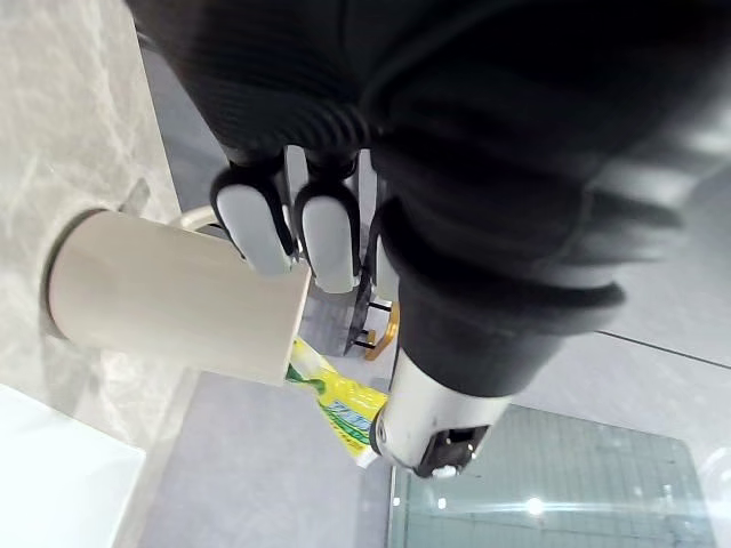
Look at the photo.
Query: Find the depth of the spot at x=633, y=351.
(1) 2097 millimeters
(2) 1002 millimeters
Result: (2)
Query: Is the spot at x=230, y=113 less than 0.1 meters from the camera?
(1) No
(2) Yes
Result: (2)
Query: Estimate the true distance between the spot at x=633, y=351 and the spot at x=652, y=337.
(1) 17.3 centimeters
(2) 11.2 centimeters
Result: (2)
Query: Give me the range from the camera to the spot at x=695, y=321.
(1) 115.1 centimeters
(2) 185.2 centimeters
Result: (1)
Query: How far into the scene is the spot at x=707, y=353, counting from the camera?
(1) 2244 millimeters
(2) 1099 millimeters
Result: (2)
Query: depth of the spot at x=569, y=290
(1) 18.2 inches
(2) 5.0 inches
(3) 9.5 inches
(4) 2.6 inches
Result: (4)
